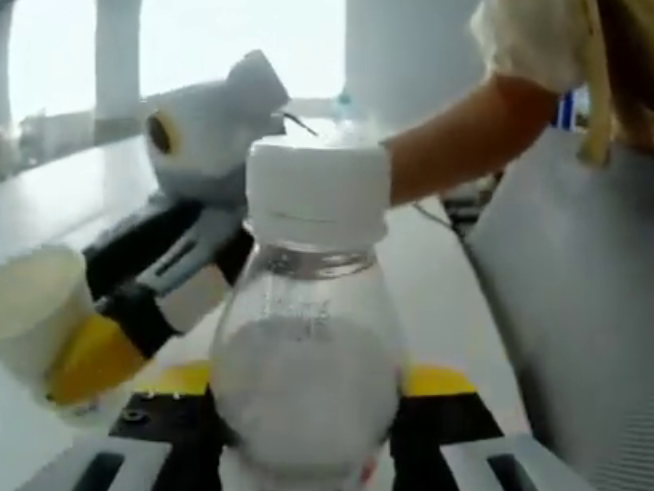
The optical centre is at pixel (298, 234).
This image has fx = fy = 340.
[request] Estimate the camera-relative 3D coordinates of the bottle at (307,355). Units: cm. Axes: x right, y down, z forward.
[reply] [0.2, 3.1, 7.3]
